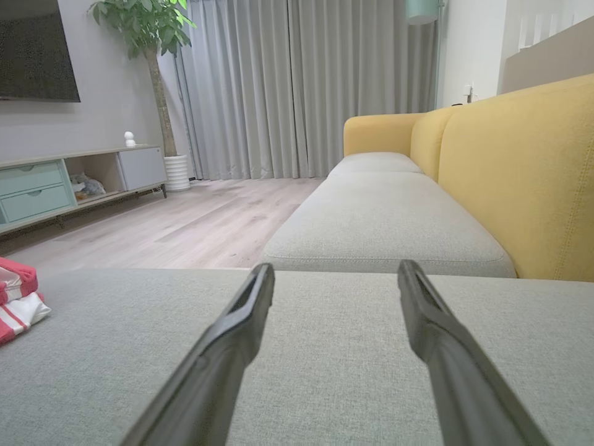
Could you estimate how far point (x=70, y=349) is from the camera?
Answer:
roughly 0.34 m
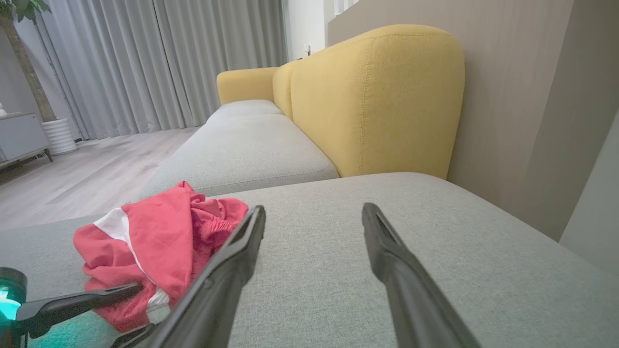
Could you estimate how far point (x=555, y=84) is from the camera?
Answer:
roughly 0.44 m
